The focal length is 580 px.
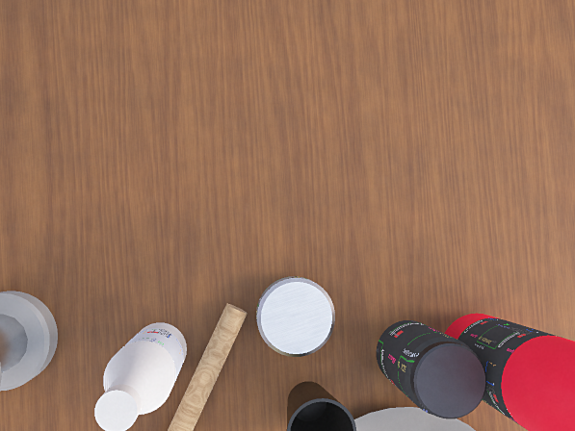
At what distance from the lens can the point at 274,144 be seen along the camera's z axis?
0.66 m

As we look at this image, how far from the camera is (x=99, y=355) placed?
63.5 centimetres

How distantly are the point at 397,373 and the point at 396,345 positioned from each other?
0.03m

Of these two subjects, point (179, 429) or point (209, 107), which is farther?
point (209, 107)

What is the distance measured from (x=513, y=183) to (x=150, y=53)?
44.8 centimetres

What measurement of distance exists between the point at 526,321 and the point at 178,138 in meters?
0.46

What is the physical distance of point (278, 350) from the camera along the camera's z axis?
2.031 feet

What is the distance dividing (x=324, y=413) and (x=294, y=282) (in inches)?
6.11

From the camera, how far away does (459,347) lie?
529 millimetres

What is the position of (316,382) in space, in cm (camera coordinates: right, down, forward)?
(3.3, 18.9, 65.5)

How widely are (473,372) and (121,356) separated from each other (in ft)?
1.03

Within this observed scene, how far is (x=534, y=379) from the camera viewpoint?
0.47 meters

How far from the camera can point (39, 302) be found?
0.62 m

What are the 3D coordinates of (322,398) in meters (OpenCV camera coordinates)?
(0.033, 0.173, 0.547)

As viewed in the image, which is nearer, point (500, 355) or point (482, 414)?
point (500, 355)

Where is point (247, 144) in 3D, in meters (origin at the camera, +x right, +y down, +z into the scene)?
(-0.046, -0.081, 0.659)

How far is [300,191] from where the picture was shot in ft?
2.17

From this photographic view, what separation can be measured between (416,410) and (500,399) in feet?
0.47

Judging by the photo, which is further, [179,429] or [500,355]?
[179,429]

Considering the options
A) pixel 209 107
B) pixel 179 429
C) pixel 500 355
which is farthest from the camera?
pixel 209 107

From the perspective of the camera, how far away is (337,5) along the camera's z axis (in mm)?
675

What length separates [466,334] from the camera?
61.8 centimetres

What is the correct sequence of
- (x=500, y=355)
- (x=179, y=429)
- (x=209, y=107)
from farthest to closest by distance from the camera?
(x=209, y=107)
(x=179, y=429)
(x=500, y=355)
